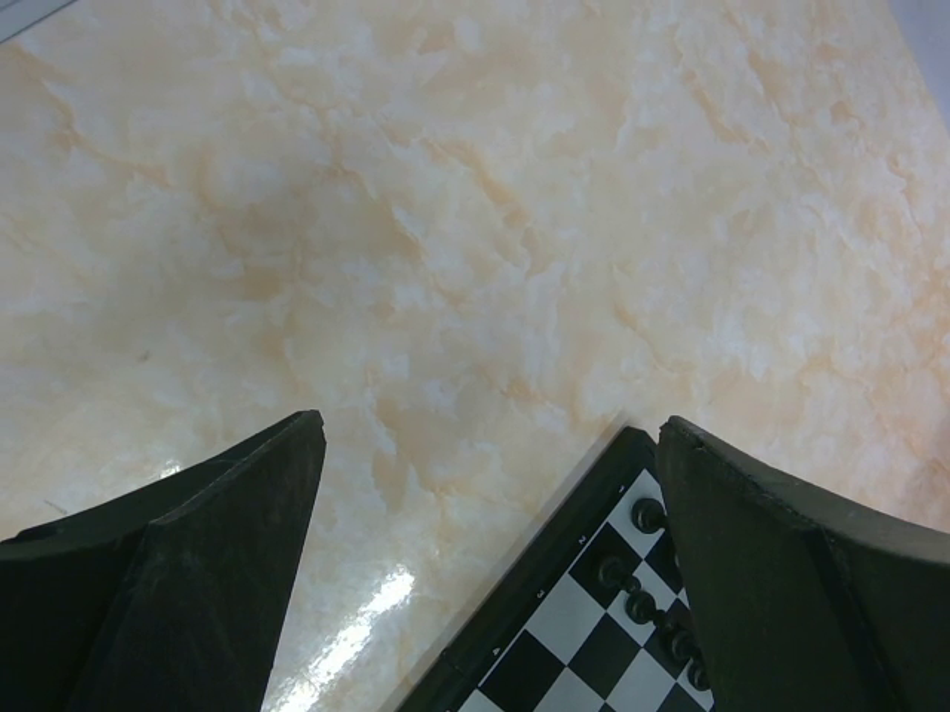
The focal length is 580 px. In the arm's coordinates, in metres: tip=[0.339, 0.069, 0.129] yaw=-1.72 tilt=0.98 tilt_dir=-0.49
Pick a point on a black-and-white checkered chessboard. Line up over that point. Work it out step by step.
Black-and-white checkered chessboard: pixel (579, 656)
Where the gripper would land: (373, 409)
Gap right in the picture ≈ 0.096 m
Gap up in the picture ≈ -0.120 m
Picture right, in the arm's axes = (cos(yaw), sin(yaw)) = (cos(-1.72), sin(-1.72)) = (-0.149, -0.989)
Picture up, in the arm's axes = (-sin(yaw), cos(yaw)) = (0.989, -0.149)
Move = gap right * picture right + gap up * picture up = 0.096 * (-0.149, -0.989) + (-0.120) * (0.989, -0.149) = (-0.133, -0.077) m
Goal = tip + move = (0.339, 0.069) + (-0.133, -0.077) = (0.206, -0.008) m
Length of the move = sqrt((-0.133)^2 + (-0.077)^2) = 0.154 m
Lined up before the move (within 0.02 m)? 0.154 >= 0.02, so no
